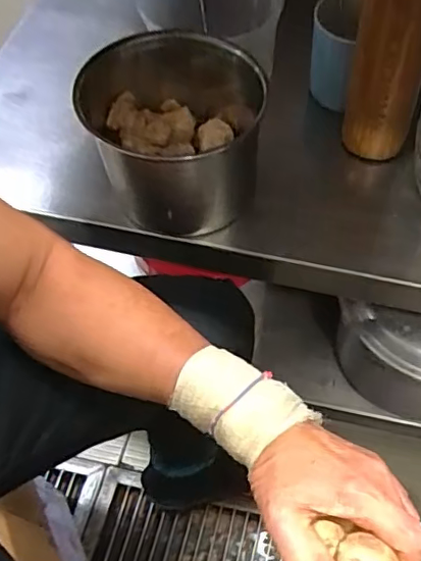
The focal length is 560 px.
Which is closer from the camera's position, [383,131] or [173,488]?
[383,131]

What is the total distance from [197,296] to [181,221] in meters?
0.073

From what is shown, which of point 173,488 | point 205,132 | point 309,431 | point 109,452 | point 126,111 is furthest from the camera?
point 109,452

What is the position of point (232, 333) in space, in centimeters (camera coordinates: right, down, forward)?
(2.1, 4.8, 50.8)

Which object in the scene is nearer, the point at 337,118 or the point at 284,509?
the point at 284,509

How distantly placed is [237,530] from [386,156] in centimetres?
65.5

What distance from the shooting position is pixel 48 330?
44.1cm

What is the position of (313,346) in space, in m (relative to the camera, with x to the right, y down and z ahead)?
(0.158, 0.101, 0.848)

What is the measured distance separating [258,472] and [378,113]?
359 millimetres

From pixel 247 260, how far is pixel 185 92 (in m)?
0.178

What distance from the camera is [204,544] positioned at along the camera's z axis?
90.9cm

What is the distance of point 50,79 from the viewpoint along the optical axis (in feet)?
2.223

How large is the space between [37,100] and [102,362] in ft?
1.153

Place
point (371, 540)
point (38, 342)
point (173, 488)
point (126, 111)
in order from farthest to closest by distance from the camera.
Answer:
point (173, 488), point (126, 111), point (38, 342), point (371, 540)

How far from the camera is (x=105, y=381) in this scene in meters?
0.450

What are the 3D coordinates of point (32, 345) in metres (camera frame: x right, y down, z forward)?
(-0.134, 0.051, 0.450)

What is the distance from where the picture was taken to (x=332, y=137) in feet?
2.121

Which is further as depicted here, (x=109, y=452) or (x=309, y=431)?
(x=109, y=452)

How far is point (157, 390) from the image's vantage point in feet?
1.432

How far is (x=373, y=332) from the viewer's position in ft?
2.143

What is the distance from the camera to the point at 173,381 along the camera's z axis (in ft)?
1.423

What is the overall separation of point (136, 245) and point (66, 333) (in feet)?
0.535

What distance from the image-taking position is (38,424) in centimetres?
49.8
